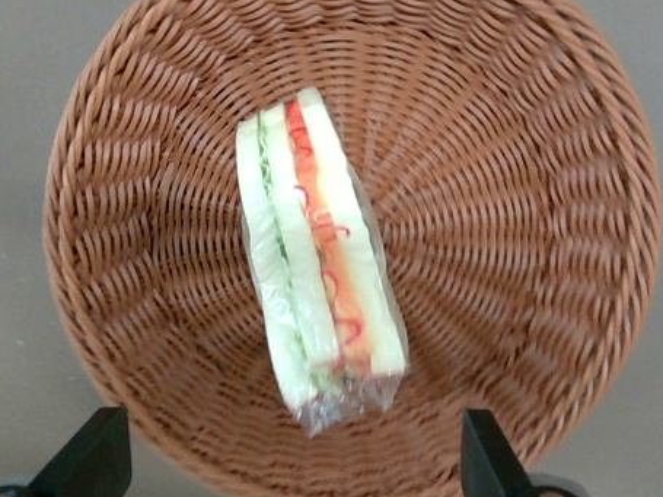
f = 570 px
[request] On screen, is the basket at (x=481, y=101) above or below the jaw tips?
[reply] Above
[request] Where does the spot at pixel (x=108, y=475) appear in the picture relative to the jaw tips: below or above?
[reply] Below
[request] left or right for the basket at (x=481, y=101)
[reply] Right
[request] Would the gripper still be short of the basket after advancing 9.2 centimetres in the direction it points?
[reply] Yep
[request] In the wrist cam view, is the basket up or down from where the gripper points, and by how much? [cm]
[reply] Up 10.0 centimetres
